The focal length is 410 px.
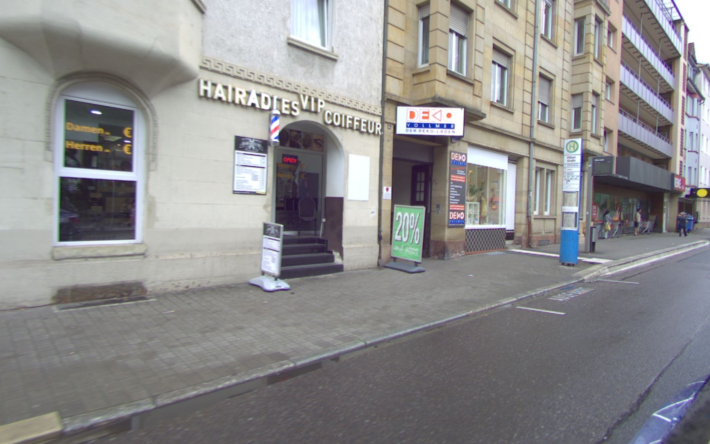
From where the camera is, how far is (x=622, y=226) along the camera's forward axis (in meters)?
28.6

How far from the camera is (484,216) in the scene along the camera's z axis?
1557 centimetres

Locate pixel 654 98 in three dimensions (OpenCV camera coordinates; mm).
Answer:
(20336, -8096, 28817)

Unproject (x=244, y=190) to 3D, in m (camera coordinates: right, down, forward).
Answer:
(-2.02, -0.55, 7.39)

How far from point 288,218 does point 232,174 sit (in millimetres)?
4340

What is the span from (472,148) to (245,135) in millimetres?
8177

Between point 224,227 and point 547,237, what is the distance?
46.8ft

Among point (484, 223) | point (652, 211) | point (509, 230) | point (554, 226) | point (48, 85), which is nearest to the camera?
point (48, 85)

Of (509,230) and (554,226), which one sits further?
(554,226)

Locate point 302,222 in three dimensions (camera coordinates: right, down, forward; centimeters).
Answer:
(-152, 2, 1176)

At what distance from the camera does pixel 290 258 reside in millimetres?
8497

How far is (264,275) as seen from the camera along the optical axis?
7420mm

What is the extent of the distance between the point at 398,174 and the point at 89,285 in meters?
9.64

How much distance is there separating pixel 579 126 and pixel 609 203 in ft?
33.2

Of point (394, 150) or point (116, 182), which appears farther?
point (394, 150)

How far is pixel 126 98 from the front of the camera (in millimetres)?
6162

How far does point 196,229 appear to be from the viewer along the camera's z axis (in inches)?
270

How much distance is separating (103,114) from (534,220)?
14778 millimetres

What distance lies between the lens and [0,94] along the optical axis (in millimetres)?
4918

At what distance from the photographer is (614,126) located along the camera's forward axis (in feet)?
74.3

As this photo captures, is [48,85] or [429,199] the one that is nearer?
[48,85]

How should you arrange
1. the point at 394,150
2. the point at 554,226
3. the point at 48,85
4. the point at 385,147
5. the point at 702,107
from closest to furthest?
1. the point at 48,85
2. the point at 385,147
3. the point at 394,150
4. the point at 554,226
5. the point at 702,107

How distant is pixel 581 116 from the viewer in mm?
20341
